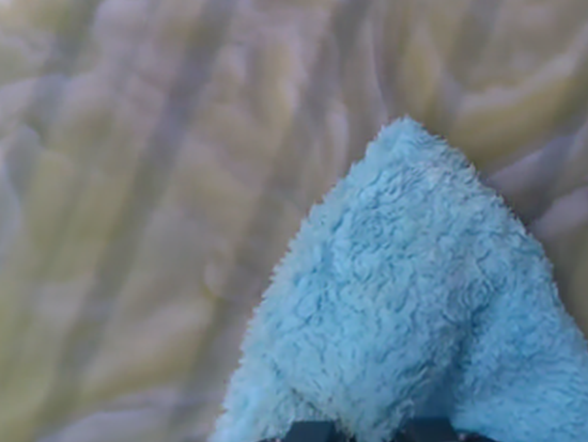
<question>Is point (324, 390) or is point (119, 264) the farther one from the camera?</question>
<answer>point (119, 264)</answer>
<question>Distance, point (258, 249) to point (372, 130)?</question>
<answer>about 5.3 cm</answer>
<question>From the camera, how far is point (502, 424)?</question>
<answer>about 17.9 cm</answer>
<question>How much distance separates the camera from point (102, 49)?</question>
<answer>about 27.8 cm</answer>
<question>Checking: how far is point (119, 264) from point (502, 424)?</question>
<answer>about 14.6 cm</answer>
